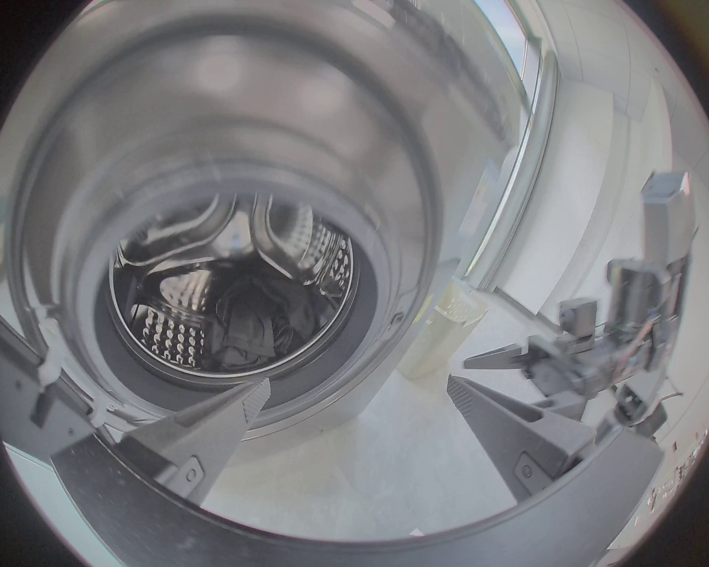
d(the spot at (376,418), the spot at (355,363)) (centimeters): 43.2
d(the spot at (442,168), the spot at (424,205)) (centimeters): 3.7
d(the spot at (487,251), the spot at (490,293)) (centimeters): 57.7
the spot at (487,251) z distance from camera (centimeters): 167.4
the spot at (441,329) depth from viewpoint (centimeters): 57.0
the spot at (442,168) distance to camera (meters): 0.146
